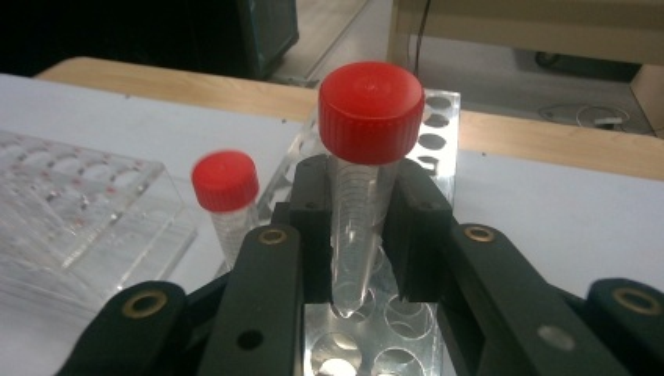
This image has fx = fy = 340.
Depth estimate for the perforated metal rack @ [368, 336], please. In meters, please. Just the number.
0.132
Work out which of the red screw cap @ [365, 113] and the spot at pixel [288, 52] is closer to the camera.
red screw cap @ [365, 113]
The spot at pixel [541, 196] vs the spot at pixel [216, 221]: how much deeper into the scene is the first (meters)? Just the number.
0.162
